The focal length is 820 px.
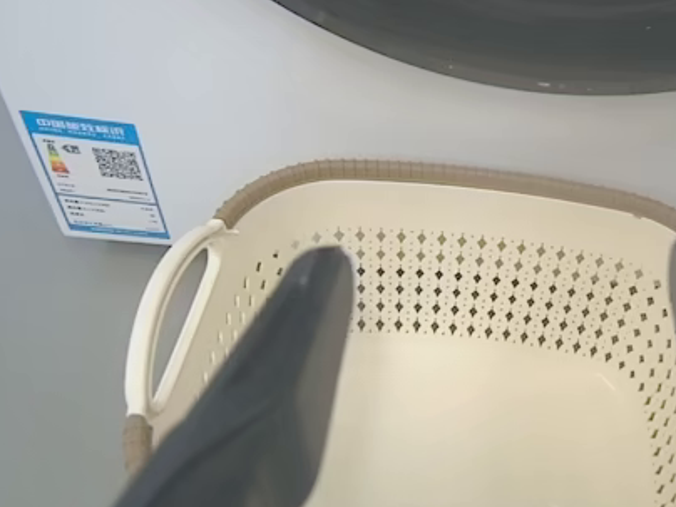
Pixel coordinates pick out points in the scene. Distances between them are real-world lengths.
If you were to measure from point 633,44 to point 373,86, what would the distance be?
148mm

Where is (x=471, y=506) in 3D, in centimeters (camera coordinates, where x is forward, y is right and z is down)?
(47.4, 7.5, 13.9)

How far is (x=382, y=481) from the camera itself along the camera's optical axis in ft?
1.605

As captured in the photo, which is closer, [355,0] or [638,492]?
[355,0]

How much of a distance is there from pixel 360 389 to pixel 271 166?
144mm

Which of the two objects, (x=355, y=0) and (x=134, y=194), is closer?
(x=355, y=0)

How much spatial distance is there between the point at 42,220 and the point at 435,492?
32.3 cm

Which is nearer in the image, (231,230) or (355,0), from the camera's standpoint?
(355,0)

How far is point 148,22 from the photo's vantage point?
0.424 metres

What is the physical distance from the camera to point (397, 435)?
505 millimetres

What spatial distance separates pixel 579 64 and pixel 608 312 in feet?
0.648

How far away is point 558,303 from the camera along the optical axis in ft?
1.631

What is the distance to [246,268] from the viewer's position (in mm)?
460

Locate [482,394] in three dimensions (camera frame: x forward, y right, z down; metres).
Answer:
(0.517, 0.089, 0.086)

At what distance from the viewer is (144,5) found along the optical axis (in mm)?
417

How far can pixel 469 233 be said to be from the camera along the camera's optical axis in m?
0.474

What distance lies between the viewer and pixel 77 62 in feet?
1.502

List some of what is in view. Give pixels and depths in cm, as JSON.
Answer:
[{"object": "door", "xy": [633, 20], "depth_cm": 32.0}]
